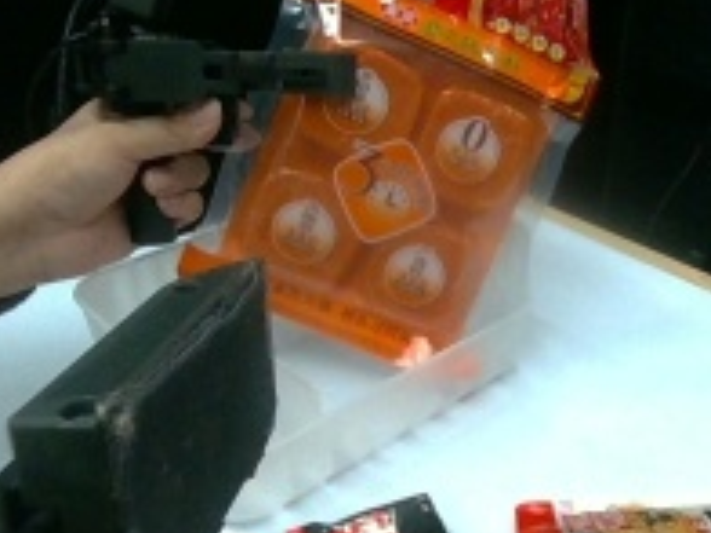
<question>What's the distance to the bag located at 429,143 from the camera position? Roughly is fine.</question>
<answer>Approximately 0.45 m</answer>
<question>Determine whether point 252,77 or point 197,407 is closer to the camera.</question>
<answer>Point 197,407</answer>
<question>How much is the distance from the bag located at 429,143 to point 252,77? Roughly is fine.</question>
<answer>Approximately 0.10 m</answer>
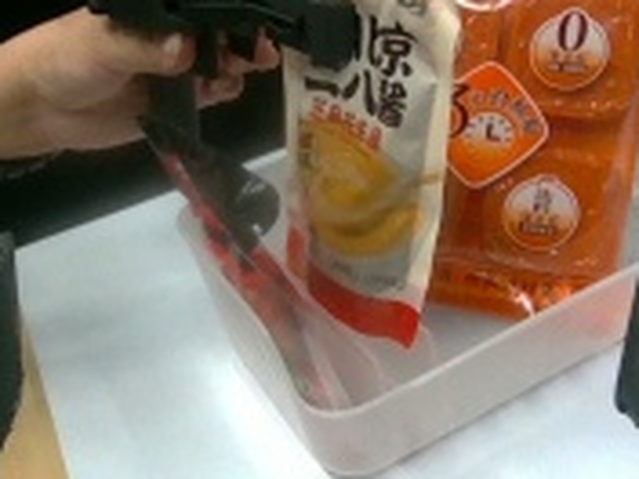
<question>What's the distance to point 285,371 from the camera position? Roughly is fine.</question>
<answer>Approximately 0.33 m</answer>
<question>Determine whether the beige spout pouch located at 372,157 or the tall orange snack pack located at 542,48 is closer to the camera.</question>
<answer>The beige spout pouch</answer>
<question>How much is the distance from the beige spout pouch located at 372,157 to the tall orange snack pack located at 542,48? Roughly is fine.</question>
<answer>Approximately 0.13 m</answer>
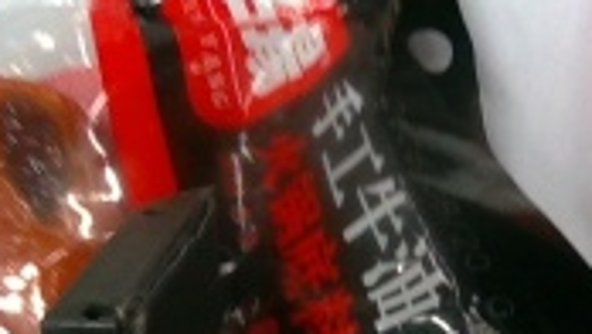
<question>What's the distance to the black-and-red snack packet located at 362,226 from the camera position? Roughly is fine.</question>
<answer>Approximately 0.10 m</answer>
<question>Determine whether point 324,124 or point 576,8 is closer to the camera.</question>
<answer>Point 324,124</answer>
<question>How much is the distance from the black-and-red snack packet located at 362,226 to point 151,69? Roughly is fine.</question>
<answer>Approximately 0.05 m</answer>
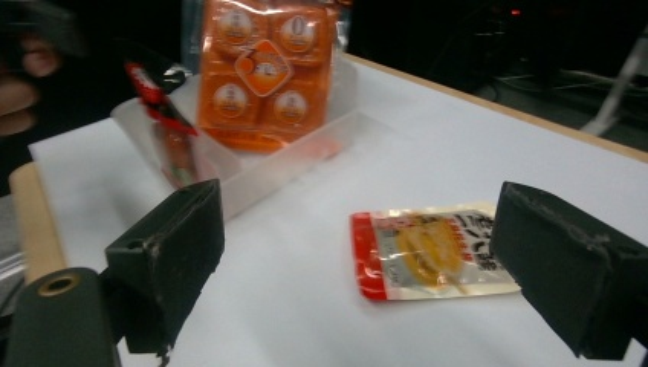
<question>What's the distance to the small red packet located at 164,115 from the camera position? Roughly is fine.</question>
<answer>Approximately 0.29 m</answer>
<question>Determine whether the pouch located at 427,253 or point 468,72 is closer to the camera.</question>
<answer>The pouch located at 427,253</answer>
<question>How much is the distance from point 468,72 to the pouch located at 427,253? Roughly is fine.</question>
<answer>Approximately 1.57 m</answer>
